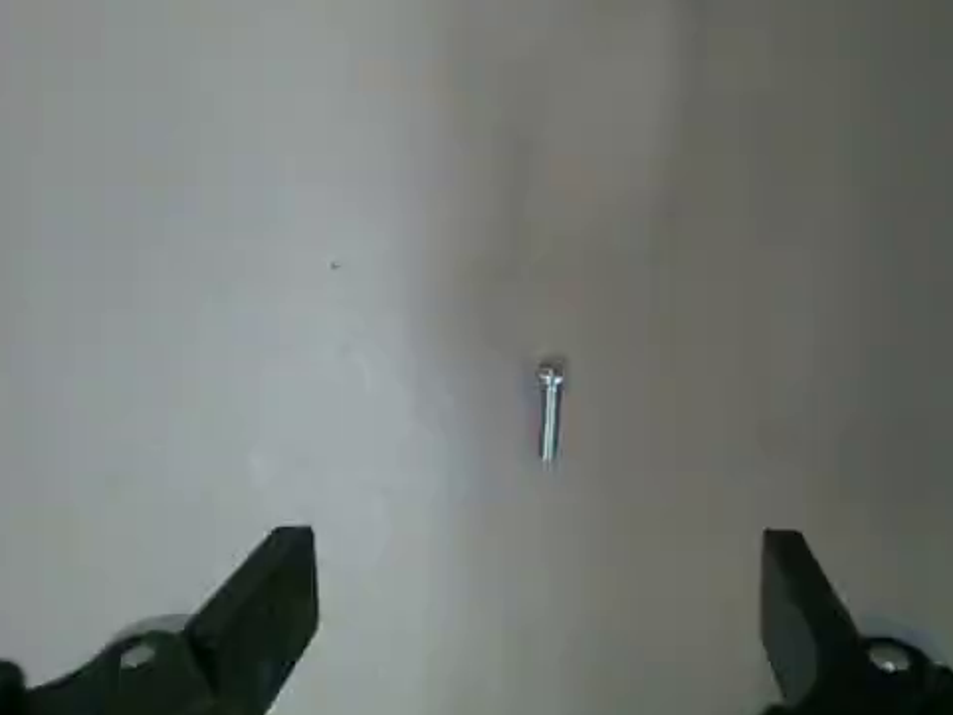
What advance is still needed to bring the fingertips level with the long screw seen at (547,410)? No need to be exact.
Approximately 11 cm.
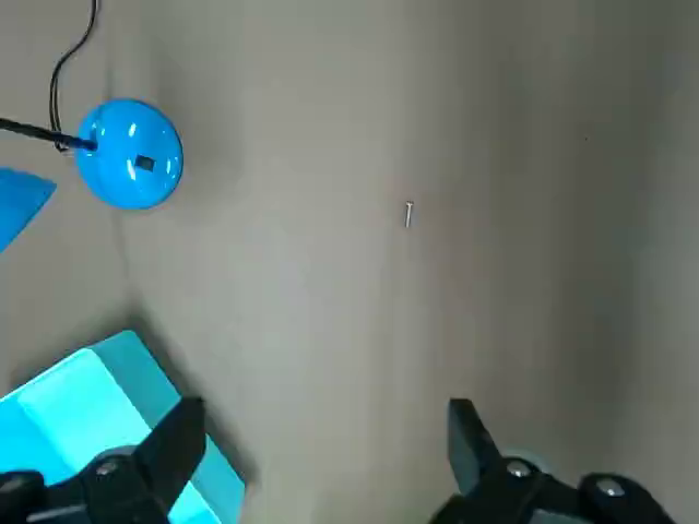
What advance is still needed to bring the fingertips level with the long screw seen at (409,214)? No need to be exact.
Approximately 42 cm.
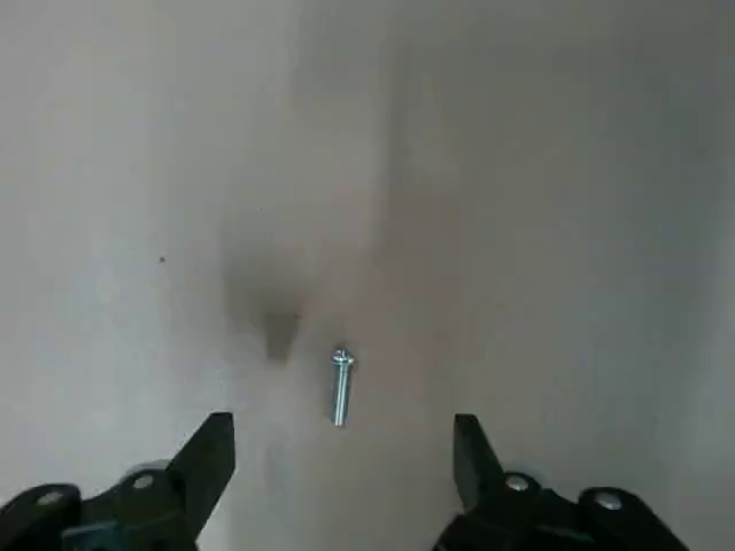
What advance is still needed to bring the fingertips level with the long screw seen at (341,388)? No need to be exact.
Approximately 3 cm.
